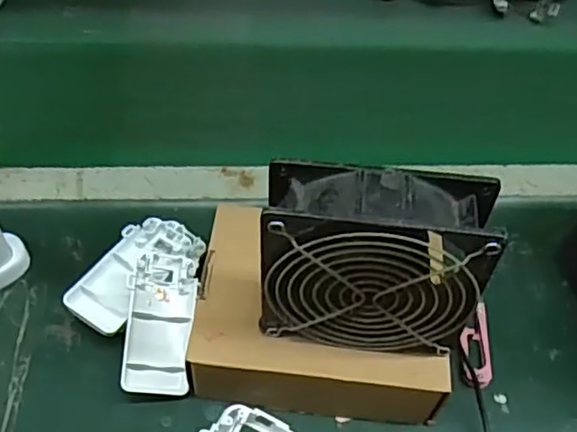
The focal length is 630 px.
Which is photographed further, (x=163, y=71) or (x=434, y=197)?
(x=163, y=71)

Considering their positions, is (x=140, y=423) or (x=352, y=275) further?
(x=140, y=423)

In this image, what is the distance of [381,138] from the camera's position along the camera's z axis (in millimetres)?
754

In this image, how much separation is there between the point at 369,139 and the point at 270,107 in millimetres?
125

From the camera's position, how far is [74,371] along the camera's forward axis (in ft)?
1.379

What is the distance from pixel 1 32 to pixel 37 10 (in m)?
0.061

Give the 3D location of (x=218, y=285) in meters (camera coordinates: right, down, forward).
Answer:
(-0.046, 0.045, 0.409)

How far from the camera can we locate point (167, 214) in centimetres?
50.4

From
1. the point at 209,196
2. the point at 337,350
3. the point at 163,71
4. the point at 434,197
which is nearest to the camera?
the point at 434,197

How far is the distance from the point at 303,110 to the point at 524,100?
0.266 m

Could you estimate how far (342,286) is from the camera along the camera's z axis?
341 mm

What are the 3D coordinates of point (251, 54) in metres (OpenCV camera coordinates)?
(-0.042, -0.180, 0.715)

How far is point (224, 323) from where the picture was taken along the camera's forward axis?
0.394 metres

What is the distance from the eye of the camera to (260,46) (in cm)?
71.9

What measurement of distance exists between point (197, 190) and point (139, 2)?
1.101 feet

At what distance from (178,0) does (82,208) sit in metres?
0.356

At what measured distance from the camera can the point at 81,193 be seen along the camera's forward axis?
1.696ft

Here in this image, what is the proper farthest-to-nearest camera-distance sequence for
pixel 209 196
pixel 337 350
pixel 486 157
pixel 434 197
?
pixel 486 157
pixel 209 196
pixel 337 350
pixel 434 197

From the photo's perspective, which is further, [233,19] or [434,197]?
[233,19]

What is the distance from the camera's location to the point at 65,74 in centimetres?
65.5

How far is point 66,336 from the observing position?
1.421 feet

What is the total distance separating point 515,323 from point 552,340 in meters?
0.029

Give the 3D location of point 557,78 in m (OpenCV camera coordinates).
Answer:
(0.314, -0.160, 0.750)
